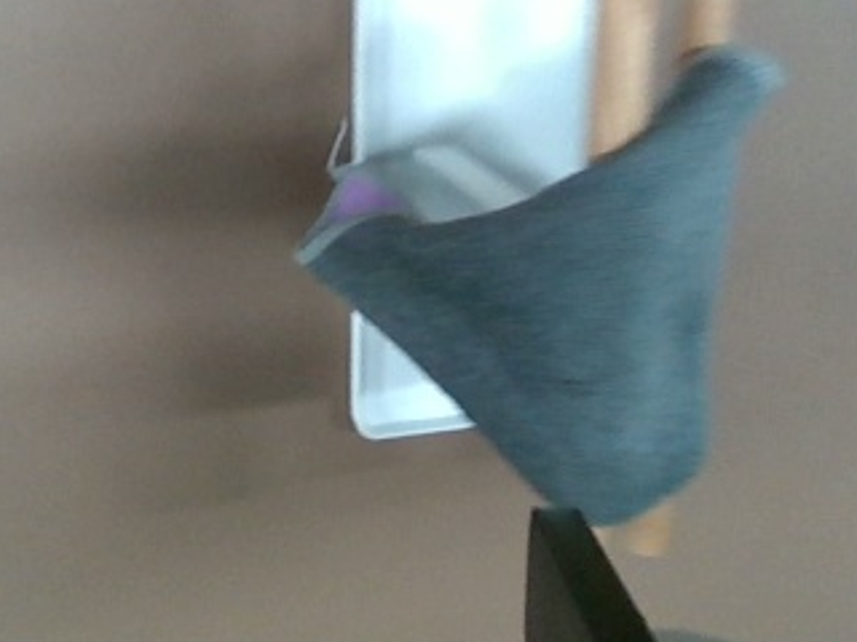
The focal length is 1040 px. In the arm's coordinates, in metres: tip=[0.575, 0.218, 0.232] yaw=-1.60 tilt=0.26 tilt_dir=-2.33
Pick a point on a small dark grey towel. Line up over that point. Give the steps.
Small dark grey towel: at (555, 308)
Where the gripper would land: (142, 189)
Error right in the picture ~ 0.104 m
Error up in the picture ~ -0.008 m
Picture right, in the arm's axes = (cos(yaw), sin(yaw)) = (cos(-1.60), sin(-1.60)) = (-0.029, -1.000)
Picture up, in the arm's axes = (-sin(yaw), cos(yaw)) = (1.000, -0.029)
Move = error right * picture right + error up * picture up = 0.104 * (-0.029, -1.000) + (-0.008) * (1.000, -0.029) = (-0.011, -0.104) m
New position = tip + move = (0.575, 0.218) + (-0.011, -0.104) = (0.564, 0.114) m
Distance to move = sqrt((-0.011)**2 + (-0.104)**2) = 0.105 m
Lined up before the move (within 0.02 m)? 0.105 >= 0.02, so no
